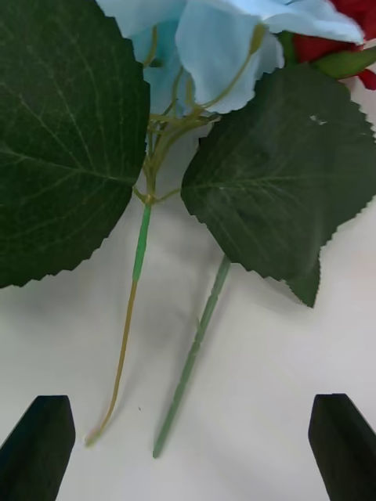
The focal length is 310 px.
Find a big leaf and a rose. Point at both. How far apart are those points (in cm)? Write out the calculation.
Big leaf: pixel (270, 185), depth: about 12.6 cm
Rose: pixel (307, 45), depth: about 12.0 cm
Offset in the image plane: about 5.6 cm
Depth offset = 12.6 - 12.0 = 0.6 cm
Total distance = sqrt(offset in the image plane^2 + depth offset^2) = sqrt(5.6^2 + 0.6^2) = 5.6 cm
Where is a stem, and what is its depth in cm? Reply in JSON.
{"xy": [221, 275], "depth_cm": 19.3}
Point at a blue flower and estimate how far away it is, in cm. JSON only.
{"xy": [211, 44], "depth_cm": 9.8}
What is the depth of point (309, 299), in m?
0.174
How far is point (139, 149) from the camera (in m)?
0.119
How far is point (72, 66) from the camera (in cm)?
8.5
